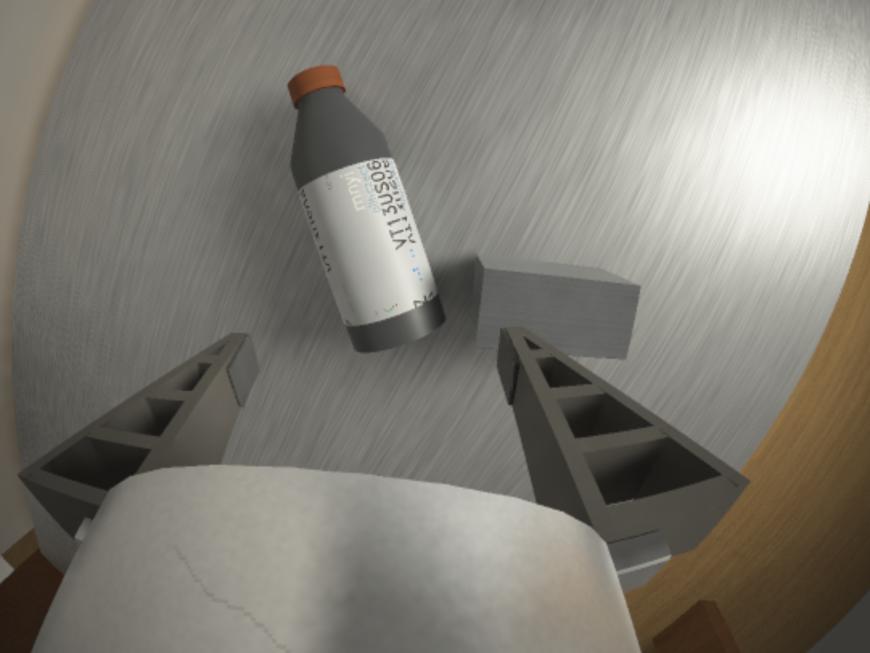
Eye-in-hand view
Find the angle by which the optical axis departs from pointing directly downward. ~17 degrees
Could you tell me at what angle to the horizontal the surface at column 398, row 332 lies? ~11 degrees
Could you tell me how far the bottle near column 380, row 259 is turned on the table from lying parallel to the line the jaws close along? ~73 degrees
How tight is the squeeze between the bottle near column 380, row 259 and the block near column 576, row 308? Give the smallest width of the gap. ~15 mm
